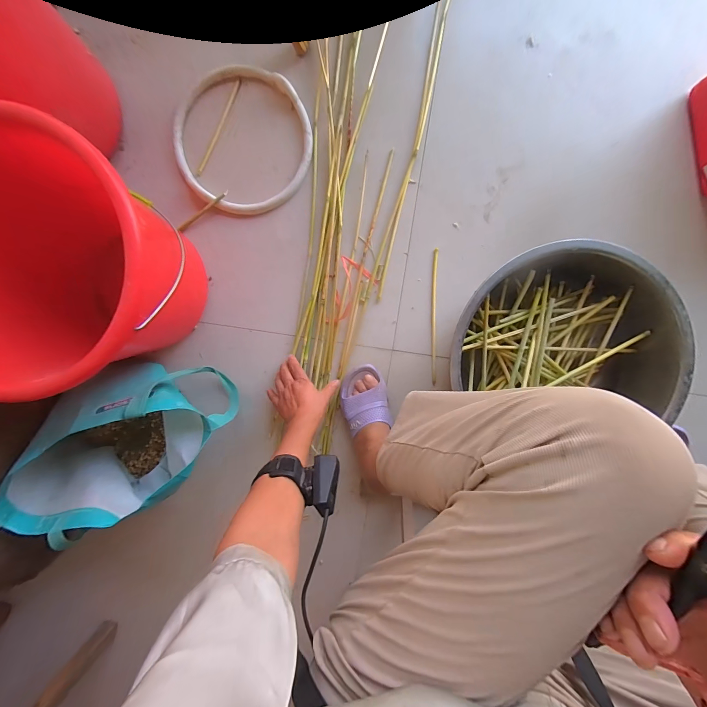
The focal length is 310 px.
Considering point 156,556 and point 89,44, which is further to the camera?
point 156,556

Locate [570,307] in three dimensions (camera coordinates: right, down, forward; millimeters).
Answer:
(407, -86, 591)

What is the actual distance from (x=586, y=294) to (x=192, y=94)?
2.710 feet

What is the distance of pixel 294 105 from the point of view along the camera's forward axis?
23.55 inches

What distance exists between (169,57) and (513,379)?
885 mm

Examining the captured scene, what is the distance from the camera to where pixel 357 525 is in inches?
27.22

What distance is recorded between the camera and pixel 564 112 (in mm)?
602

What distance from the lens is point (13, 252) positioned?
0.495 metres

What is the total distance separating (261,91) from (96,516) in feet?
2.575

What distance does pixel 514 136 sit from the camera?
1.969 feet

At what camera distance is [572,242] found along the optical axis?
48.6 centimetres

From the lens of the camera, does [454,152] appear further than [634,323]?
Yes

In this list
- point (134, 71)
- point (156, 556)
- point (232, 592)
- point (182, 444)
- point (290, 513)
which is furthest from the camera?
point (156, 556)

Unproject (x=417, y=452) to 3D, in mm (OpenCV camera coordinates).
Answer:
(68, 105, 332)

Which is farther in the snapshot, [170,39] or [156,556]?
[156,556]

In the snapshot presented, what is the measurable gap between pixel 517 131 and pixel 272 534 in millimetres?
773

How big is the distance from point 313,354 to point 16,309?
18.77 inches

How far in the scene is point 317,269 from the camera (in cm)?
61.7

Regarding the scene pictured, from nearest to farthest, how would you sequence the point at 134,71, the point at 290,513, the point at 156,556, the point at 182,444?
the point at 290,513
the point at 182,444
the point at 134,71
the point at 156,556

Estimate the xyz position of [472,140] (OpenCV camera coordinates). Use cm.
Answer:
(22.8, -41.0, 60.6)

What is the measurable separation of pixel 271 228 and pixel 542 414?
57.9 cm

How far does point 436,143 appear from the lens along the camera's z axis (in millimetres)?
605

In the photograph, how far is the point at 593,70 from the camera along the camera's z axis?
600 millimetres
